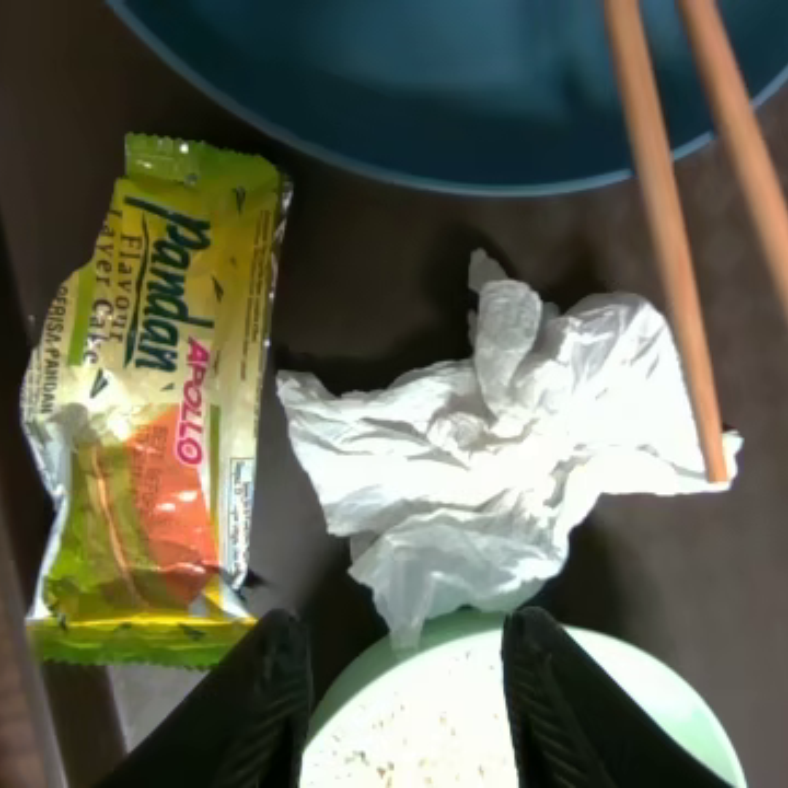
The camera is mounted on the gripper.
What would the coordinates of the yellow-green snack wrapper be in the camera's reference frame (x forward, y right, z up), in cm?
18.2, -6.5, 0.4
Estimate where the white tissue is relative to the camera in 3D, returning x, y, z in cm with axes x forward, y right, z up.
18.2, 1.7, -1.7
